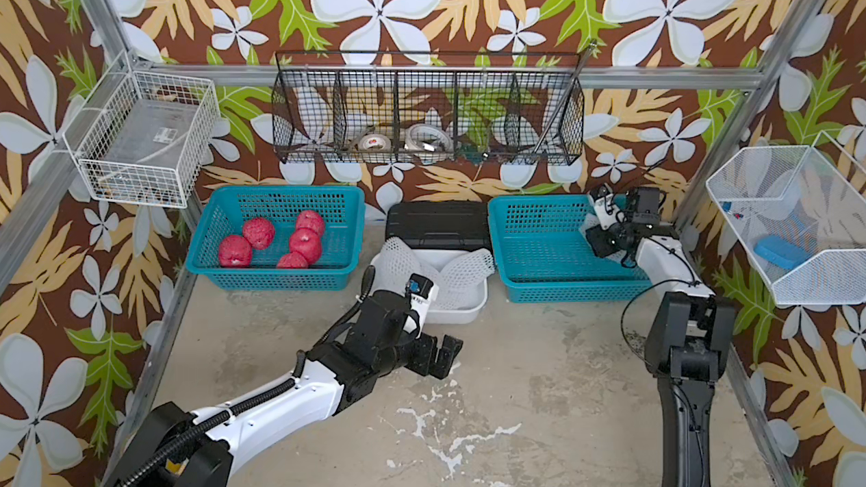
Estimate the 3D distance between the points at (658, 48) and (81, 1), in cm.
100.8
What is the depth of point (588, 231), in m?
1.07
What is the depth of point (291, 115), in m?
1.00
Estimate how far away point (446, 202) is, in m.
1.22
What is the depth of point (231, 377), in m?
0.98
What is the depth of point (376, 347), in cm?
66.0
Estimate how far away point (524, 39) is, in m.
0.91
